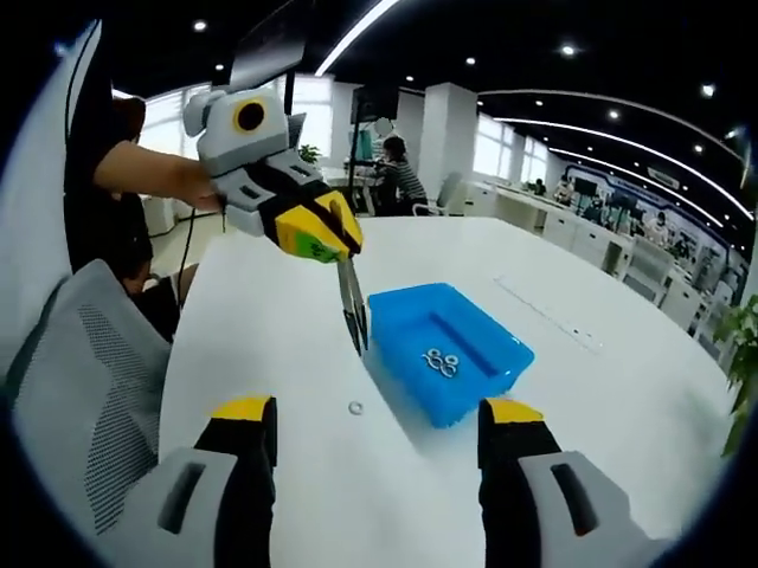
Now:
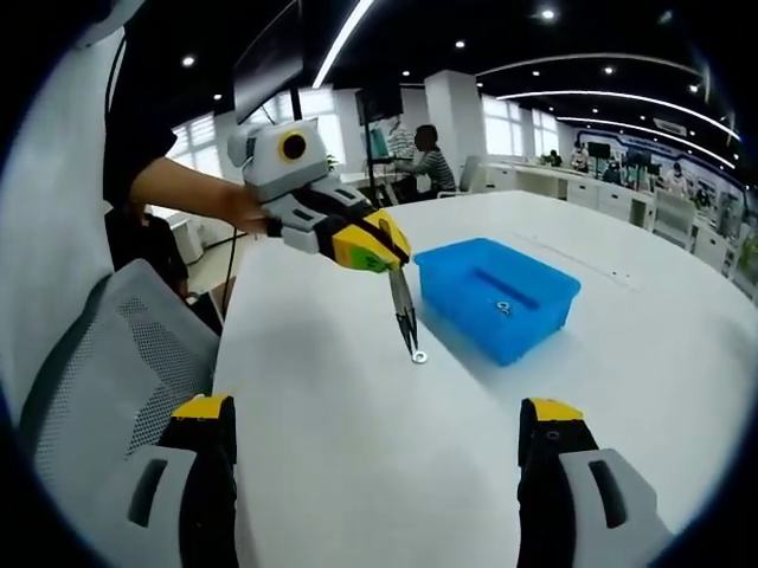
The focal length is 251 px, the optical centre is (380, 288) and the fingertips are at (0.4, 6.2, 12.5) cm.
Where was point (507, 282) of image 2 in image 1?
[461, 333]
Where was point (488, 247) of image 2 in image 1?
[447, 295]
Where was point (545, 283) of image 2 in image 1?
[498, 346]
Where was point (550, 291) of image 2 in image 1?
[502, 355]
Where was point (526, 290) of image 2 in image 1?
[478, 346]
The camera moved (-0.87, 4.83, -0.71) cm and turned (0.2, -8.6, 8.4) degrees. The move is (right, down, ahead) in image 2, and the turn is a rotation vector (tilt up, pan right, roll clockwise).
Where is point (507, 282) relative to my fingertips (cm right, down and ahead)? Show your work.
Same point in image 1: (461, 333)
Lens distortion: too large to triangulate
Depth ≈ 29.9 cm
Right of the camera ≈ 16.6 cm
Down from the camera ≈ -0.8 cm
Offset = (right, down, depth) − fingertips = (16.6, -0.8, 29.9) − (0.4, 6.2, 12.5) = (16.2, -7.0, 17.4) cm
If I closed now, would that point be between the fingertips? no
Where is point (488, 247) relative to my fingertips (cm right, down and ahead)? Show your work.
Same point in image 1: (447, 295)
Lens distortion: too large to triangulate
Depth ≈ 31.9 cm
Right of the camera ≈ 14.8 cm
Down from the camera ≈ -5.6 cm
Offset = (right, down, depth) − fingertips = (14.8, -5.6, 31.9) − (0.4, 6.2, 12.5) = (14.4, -11.8, 19.4) cm
If I closed now, would that point be between the fingertips? no
